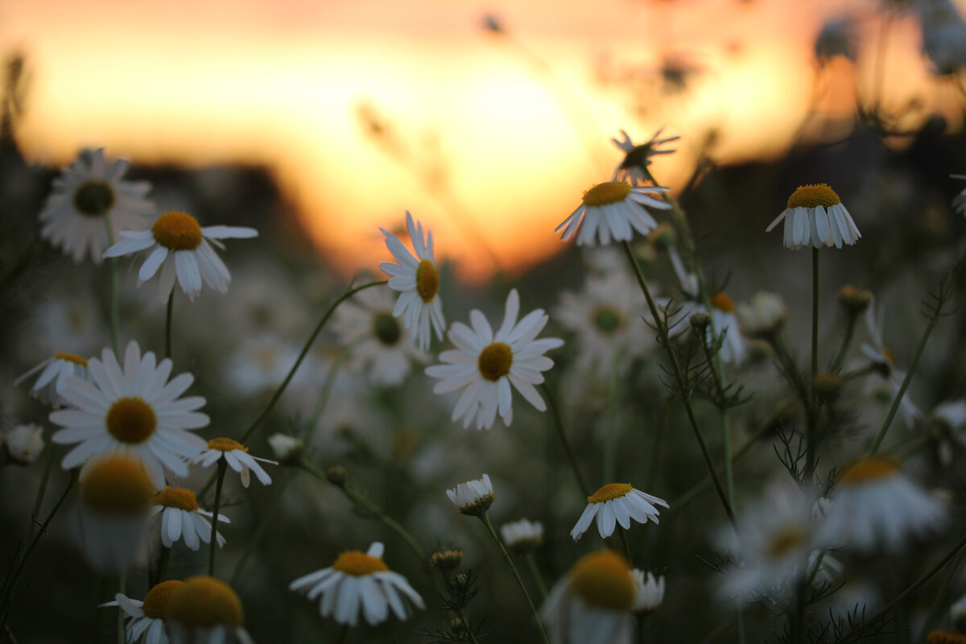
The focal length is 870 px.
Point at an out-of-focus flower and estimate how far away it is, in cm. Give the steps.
Position in the image: (131, 414)
Endpoints: (52, 412), (207, 424)
Apparent size = sqrt((207 - 52)^2 + (424 - 412)^2) = 155 px
True size ≈ 2.9 cm
Depth = focal length * true size / apparent size = 870 * 2.9 / 155 = 16.3 cm
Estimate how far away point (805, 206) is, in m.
0.186
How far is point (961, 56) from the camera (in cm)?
26.7
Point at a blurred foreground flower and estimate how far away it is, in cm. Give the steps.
Position in the image: (182, 253)
Endpoints: (106, 251), (257, 236)
Apparent size = sqrt((257 - 106)^2 + (251 - 236)^2) = 152 px
True size ≈ 3.4 cm
Depth = focal length * true size / apparent size = 870 * 3.4 / 152 = 19.5 cm
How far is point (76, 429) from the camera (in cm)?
16.0
